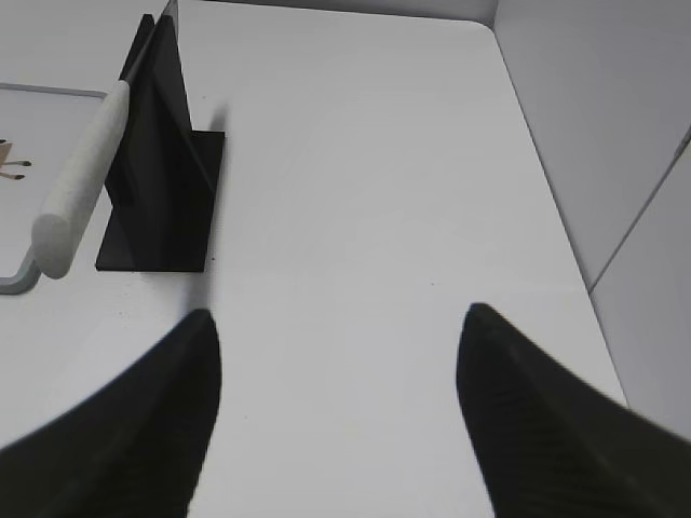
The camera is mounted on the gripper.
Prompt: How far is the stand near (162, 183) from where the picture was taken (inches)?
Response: I'd say 15.5 inches.

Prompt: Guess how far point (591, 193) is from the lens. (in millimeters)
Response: About 436 millimeters from the camera.

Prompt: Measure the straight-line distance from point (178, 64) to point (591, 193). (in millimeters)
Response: Somewhere around 353 millimeters.

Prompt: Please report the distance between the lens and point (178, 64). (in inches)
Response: The depth is 17.1 inches.

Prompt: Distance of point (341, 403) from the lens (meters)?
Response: I'd say 0.355 meters.

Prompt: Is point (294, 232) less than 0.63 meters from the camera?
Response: Yes.

